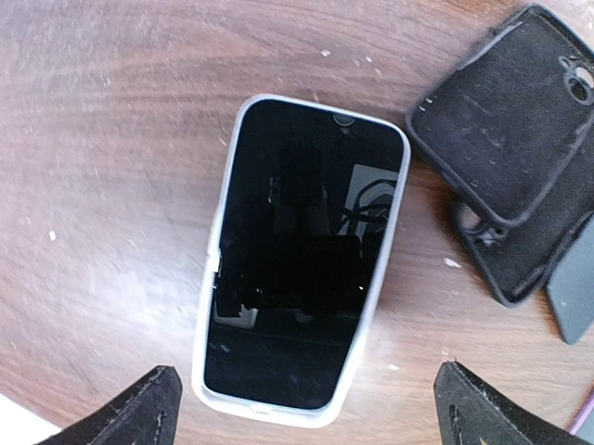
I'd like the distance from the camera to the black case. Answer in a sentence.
The distance between the lens and the black case is 132 millimeters.
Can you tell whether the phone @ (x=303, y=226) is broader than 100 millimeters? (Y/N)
N
